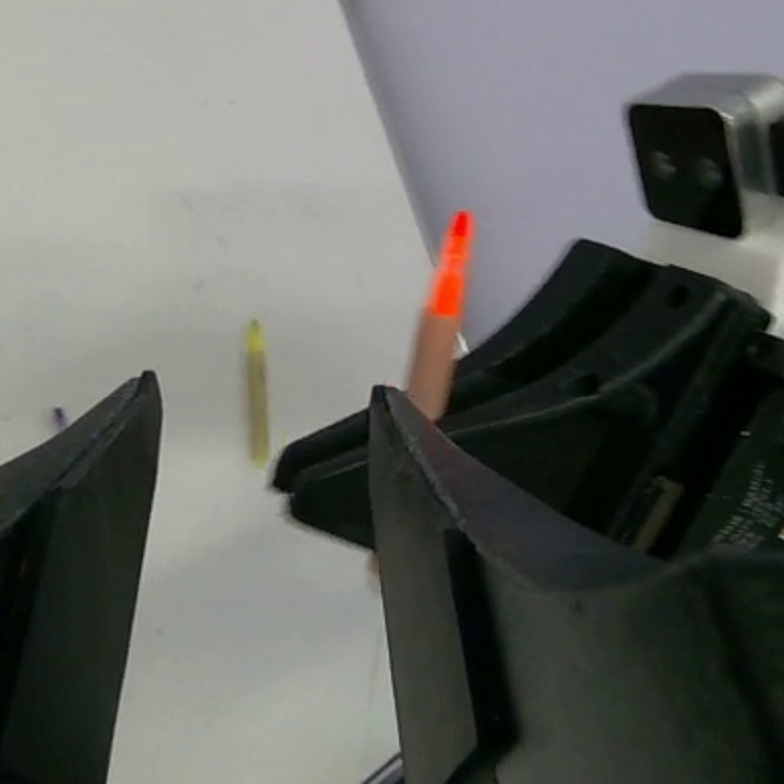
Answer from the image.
Tap the orange cap seen at (452, 265) on its right side, camera view. Does the orange cap seen at (452, 265) end up farther or closer, relative to the yellow-green pen seen at (254, 341)? -> Closer.
If this image is rotated 90 degrees clockwise, would the orange cap seen at (452, 265) end up below or above the gripper? -> Below.
